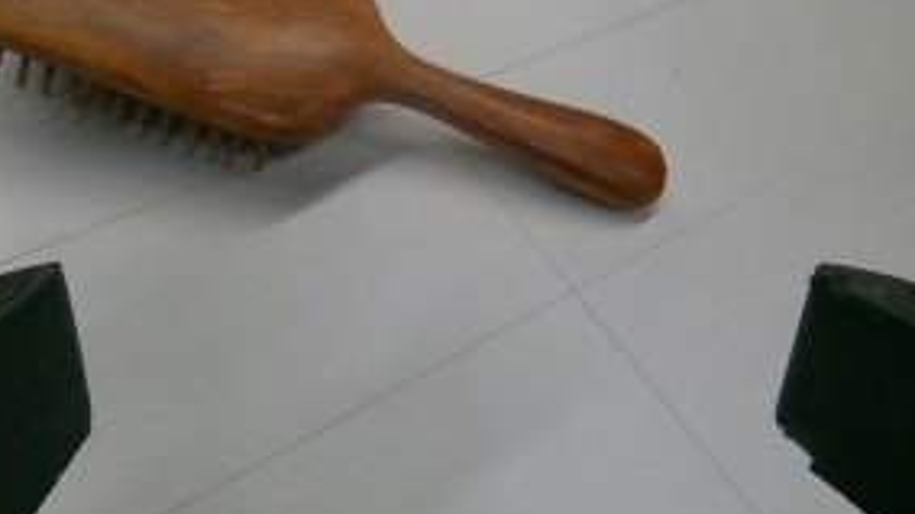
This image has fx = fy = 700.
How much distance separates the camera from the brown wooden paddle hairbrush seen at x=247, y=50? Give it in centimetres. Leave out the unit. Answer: 20.5
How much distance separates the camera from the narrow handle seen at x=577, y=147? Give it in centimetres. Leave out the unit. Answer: 23.1
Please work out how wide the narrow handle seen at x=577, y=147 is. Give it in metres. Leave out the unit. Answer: 0.021
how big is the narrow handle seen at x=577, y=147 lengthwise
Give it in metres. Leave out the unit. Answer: 0.101
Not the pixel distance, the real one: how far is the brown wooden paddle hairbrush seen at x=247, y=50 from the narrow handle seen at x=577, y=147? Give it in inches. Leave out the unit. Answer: 4.3
